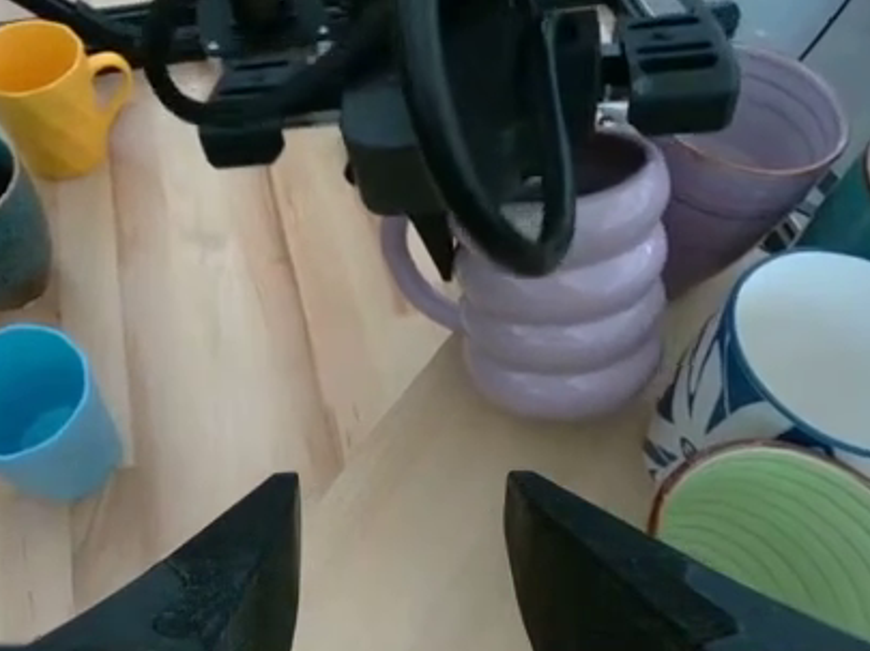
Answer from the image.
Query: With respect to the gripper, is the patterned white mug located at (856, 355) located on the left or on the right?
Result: Right
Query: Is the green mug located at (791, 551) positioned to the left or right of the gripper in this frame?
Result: Right
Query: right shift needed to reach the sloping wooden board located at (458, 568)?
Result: Yes
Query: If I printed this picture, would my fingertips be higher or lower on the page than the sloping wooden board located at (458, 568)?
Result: Higher
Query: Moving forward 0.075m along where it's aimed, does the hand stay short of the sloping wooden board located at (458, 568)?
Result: Yes
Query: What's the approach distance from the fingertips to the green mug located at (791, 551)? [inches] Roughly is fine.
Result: About 4in
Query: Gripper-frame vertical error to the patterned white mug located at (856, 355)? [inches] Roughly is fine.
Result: 1in down
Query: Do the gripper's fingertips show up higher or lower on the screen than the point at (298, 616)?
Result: Higher
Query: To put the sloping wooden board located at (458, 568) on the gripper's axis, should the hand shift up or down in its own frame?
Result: Down
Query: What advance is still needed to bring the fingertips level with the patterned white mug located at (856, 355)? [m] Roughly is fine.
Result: About 0.14m
